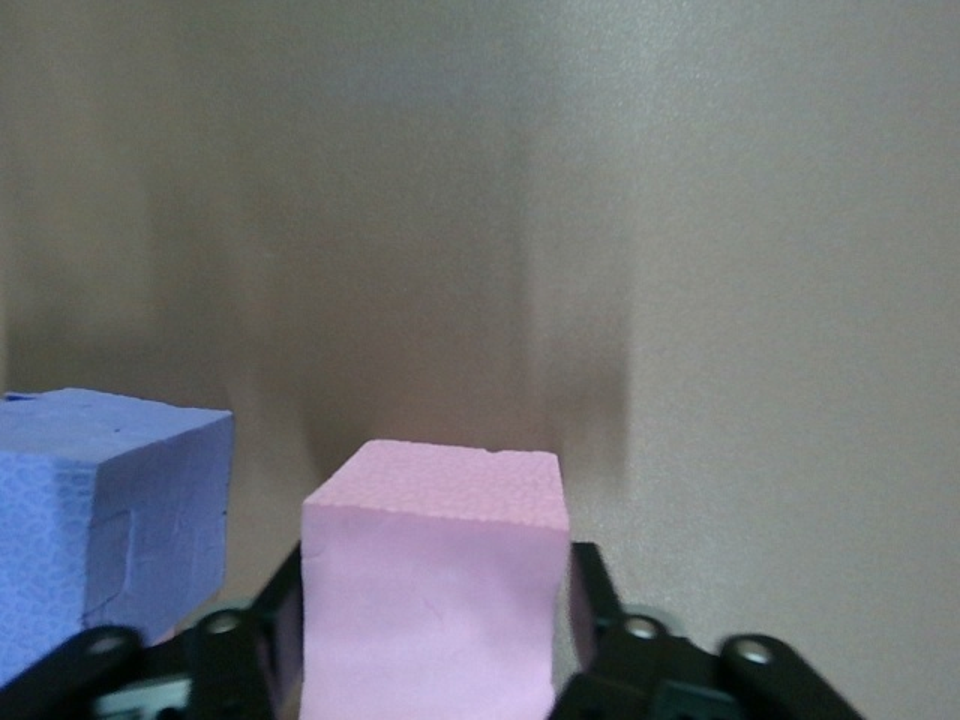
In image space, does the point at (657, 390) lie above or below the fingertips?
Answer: above
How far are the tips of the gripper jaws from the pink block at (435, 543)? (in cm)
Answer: 4.9
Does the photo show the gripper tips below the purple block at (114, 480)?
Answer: yes
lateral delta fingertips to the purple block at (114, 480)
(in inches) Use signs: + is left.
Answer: 2.9
